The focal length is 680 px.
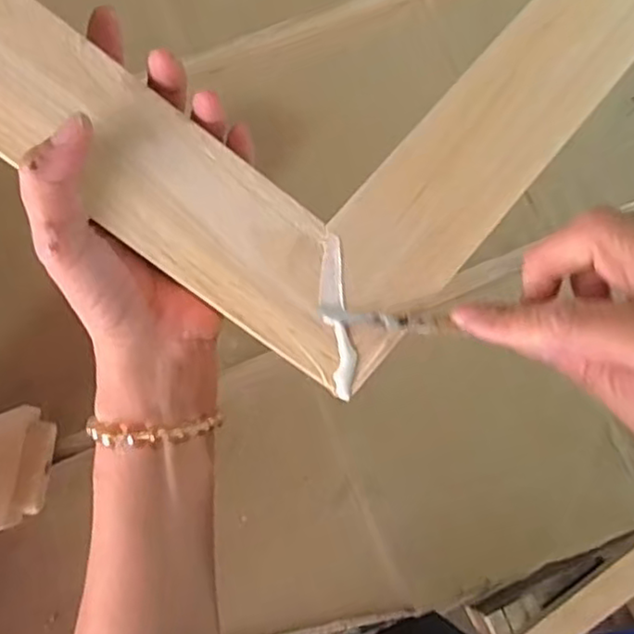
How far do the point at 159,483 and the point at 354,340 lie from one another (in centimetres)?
10.6

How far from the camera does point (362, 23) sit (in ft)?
1.89

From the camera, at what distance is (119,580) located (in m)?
0.29

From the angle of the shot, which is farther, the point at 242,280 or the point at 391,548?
the point at 391,548

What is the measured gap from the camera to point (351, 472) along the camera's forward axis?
49.8 centimetres

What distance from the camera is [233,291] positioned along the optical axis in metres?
0.28

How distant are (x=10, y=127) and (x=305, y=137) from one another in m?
0.31

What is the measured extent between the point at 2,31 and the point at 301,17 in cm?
36.8

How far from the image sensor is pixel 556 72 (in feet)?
0.98

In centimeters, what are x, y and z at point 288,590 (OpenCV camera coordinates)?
(-2.2, 18.2, 47.3)

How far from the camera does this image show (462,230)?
0.29m

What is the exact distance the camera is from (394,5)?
1.913 ft

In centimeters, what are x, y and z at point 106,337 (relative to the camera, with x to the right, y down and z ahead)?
(-9.0, 0.8, 28.1)

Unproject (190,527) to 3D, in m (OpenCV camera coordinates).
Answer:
(-0.058, 0.093, 0.307)

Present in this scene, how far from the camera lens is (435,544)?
499 millimetres

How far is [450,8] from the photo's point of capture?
1.913ft

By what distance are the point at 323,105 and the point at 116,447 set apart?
362 mm

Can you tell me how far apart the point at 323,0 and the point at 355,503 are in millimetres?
422

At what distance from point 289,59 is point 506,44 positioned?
12.01 inches
